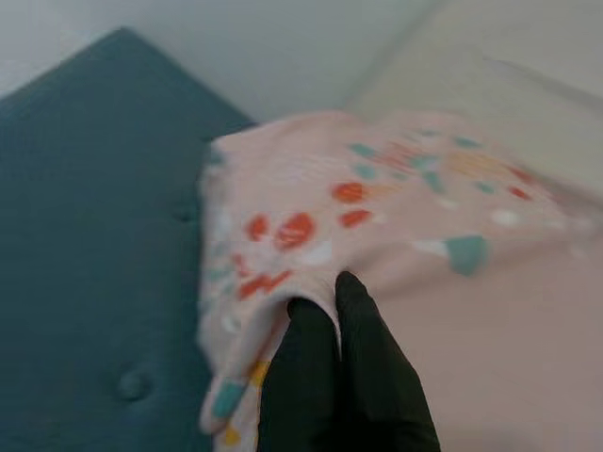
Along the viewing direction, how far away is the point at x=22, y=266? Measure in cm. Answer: approx. 30.7 centimeters
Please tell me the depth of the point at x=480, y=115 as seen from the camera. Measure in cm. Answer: approx. 49.6 centimeters
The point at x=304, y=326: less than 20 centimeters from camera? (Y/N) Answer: Y
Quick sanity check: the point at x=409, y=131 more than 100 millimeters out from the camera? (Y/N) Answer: Y
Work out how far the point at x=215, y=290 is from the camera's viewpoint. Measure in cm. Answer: approx. 23.5 centimeters
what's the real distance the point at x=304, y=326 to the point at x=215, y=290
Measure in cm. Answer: approx. 16.7 centimeters
